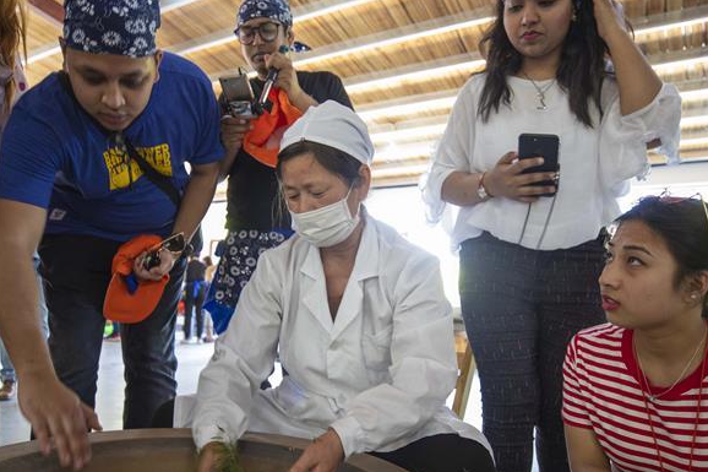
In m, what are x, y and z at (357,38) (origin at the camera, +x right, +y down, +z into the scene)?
(0.02, -1.97, 6.47)

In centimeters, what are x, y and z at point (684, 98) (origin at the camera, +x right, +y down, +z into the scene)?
(399, -165, 807)

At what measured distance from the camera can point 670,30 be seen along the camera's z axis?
6530 millimetres

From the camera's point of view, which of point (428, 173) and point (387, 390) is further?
point (428, 173)

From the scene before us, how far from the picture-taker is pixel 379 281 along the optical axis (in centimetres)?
135

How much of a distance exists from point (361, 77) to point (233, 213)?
5750 millimetres

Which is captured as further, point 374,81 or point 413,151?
point 413,151

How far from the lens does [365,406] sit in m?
1.07

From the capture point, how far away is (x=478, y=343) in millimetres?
1569

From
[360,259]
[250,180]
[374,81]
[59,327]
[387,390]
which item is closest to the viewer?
[387,390]

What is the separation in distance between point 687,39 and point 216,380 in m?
6.91

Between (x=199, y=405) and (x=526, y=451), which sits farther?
(x=526, y=451)

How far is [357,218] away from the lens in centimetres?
142

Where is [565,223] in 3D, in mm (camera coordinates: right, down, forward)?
(503, -27, 1557)

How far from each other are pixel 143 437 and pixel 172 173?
0.83m

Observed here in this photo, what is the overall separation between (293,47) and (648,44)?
227 inches

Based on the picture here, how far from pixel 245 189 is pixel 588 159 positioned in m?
0.96

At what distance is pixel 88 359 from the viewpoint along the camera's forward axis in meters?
1.62

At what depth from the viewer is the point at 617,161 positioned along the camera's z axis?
1.58 metres

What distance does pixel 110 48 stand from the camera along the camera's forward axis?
1.36m

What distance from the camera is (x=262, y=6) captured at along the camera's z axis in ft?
6.82

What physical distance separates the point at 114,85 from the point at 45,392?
0.71 m

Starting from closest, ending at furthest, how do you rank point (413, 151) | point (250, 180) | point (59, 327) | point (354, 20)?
1. point (59, 327)
2. point (250, 180)
3. point (354, 20)
4. point (413, 151)
